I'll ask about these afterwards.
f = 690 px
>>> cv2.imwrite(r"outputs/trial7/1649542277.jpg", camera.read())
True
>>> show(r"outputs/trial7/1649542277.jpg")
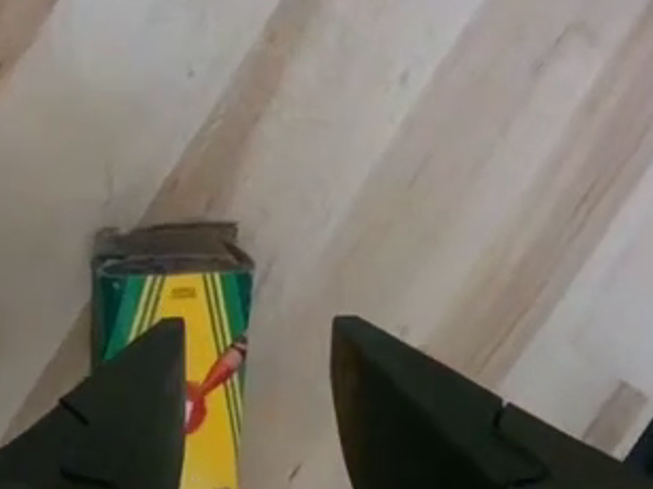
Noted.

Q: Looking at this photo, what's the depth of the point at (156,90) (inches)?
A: 5.8 inches
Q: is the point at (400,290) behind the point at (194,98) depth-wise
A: yes
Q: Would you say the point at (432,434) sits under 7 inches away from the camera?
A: yes
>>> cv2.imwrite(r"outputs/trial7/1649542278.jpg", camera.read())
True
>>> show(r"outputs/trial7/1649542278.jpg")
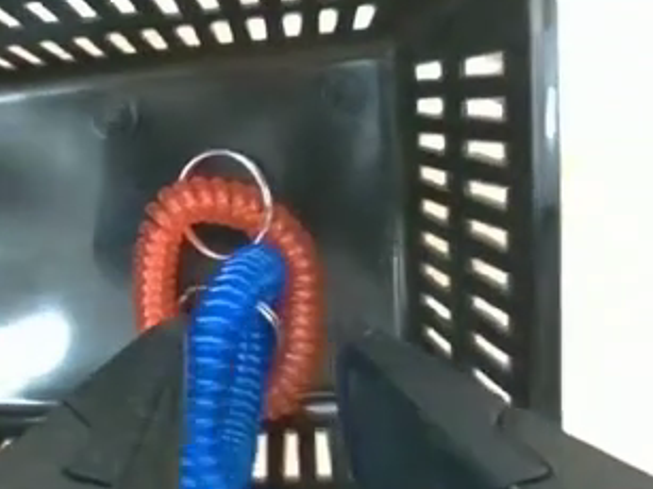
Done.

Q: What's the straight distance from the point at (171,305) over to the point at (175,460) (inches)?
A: 2.6 inches
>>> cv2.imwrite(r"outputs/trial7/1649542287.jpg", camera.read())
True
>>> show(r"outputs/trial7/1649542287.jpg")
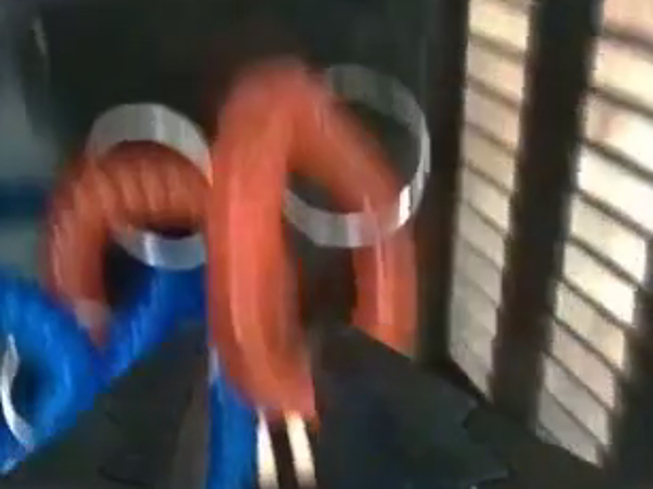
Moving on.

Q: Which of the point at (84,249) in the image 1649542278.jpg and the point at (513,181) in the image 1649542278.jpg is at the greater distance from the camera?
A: the point at (84,249) in the image 1649542278.jpg
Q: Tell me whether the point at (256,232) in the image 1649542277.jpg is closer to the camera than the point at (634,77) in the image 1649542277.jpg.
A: yes
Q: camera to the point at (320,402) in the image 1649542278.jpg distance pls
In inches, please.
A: 6.4 inches
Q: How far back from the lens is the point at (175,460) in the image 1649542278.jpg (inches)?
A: 3.5 inches
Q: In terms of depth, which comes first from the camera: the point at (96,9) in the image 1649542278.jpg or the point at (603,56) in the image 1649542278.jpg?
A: the point at (96,9) in the image 1649542278.jpg
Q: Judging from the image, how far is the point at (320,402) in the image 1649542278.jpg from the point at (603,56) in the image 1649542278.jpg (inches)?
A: 3.7 inches
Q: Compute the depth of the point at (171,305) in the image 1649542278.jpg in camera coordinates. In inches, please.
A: 6.0 inches
